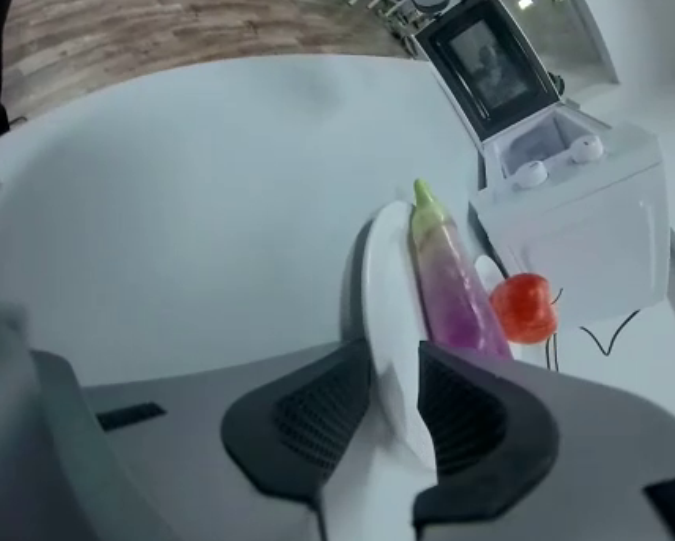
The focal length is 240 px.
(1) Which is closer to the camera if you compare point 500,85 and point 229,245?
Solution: point 229,245
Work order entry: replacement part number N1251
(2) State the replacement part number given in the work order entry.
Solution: The replacement part number is N1251.
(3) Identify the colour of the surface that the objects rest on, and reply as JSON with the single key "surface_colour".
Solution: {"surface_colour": "white"}
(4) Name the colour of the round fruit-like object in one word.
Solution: Red
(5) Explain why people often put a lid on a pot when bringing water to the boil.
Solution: A lid traps heat and steam, so the water boils sooner and less energy is used.
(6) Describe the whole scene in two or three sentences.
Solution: A gripper with two dark, ridged fingers reaches over a smooth, pale table holding a white plate, a purple and green eggplant and a round red fruit-like object. Beyond them is a white, box-shaped appliance with its dark-framed door open and two white knobs. A wood-look floor shows past the edge of the table.
